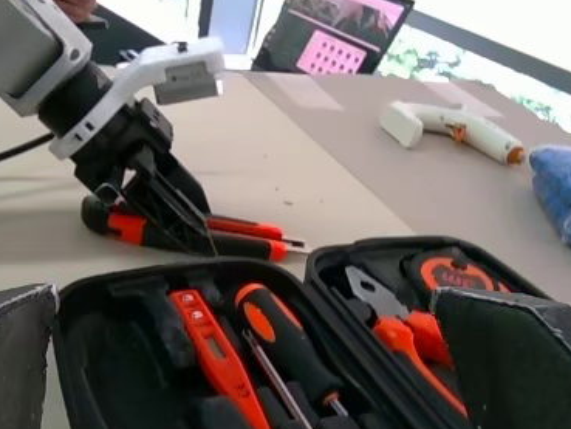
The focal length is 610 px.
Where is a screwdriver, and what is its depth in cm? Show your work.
Position in the image: (273, 324)
Edge pixels: (276, 365), (309, 342)
Apparent size = √((309 - 276)² + (365 - 342)²) = 40 px
Actual size ≈ 2.1 cm
Depth = focal length × actual size / apparent size = 610 × 2.1 / 40 = 32.0 cm
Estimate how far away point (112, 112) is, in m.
0.35
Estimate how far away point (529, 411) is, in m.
0.07
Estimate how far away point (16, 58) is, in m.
0.32
